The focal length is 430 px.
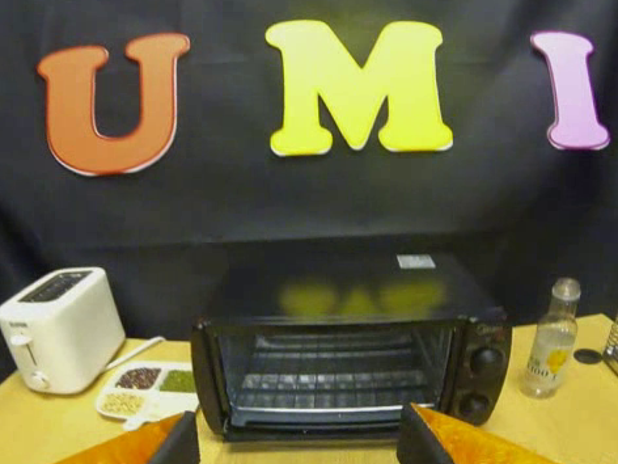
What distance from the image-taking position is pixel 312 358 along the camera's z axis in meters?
0.542

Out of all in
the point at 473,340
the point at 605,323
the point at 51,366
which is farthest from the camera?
the point at 605,323

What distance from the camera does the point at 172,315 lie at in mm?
725

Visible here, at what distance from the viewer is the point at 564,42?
0.648 metres

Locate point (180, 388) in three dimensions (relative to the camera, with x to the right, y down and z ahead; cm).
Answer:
(-17.4, 24.0, 51.1)

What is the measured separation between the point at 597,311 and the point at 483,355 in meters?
0.635

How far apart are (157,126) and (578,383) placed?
0.812 meters

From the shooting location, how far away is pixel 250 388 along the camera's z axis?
0.475 metres

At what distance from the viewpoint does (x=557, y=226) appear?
28.62 inches

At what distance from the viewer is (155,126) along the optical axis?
0.674 metres

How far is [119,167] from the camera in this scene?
0.678m

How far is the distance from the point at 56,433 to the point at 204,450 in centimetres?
20.6

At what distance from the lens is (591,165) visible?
699 millimetres

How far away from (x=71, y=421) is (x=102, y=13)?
2.558ft

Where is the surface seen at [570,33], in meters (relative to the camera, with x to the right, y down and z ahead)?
(0.534, -0.464, 0.642)

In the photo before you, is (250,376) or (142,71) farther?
(142,71)

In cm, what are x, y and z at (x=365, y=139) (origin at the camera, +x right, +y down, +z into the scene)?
(9.9, -18.2, 70.5)

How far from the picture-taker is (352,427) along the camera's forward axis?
1.344 feet

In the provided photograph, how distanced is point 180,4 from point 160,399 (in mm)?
735

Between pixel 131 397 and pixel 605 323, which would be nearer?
pixel 131 397

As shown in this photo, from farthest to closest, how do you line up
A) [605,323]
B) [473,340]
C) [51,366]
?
1. [605,323]
2. [51,366]
3. [473,340]

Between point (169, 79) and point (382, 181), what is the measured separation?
16.81 inches
